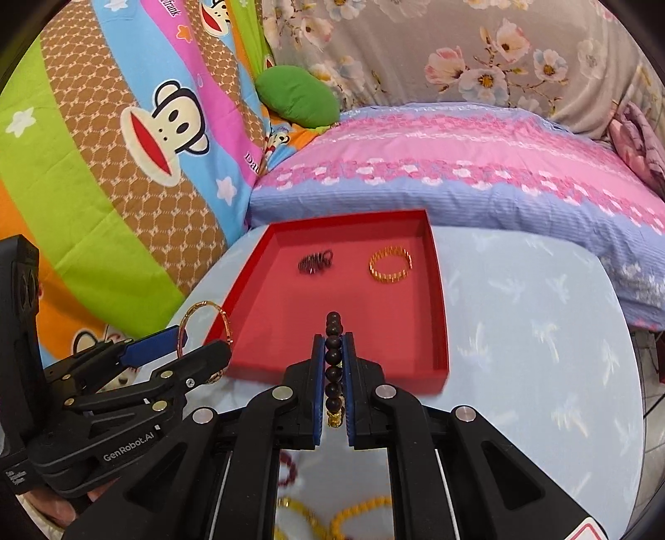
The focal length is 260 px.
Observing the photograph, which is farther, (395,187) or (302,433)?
(395,187)

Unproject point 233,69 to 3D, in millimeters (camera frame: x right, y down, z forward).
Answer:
(-267, -561, 475)

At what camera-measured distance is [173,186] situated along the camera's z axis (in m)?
0.365

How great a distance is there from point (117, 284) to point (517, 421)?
52.5 centimetres

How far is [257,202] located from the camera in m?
0.531

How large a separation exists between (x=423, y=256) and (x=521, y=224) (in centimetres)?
20.1

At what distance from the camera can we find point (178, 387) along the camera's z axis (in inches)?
4.00

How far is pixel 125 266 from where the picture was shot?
0.305 meters

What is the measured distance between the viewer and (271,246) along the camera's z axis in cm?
39.5

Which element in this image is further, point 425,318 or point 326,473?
point 425,318

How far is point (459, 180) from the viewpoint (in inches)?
15.76

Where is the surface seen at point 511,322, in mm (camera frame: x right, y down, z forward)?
(194, 46, 229)

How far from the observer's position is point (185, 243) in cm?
39.0

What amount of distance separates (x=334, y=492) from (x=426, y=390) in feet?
0.394

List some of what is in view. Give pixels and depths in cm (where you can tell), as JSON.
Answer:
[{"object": "black bead bracelet", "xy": [334, 357]}, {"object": "pale blue table", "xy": [540, 332], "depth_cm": 20.8}]

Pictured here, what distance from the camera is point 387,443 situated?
0.060 metres

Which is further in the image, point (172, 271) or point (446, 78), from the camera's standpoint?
point (446, 78)

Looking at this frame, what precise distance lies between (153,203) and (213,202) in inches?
4.82
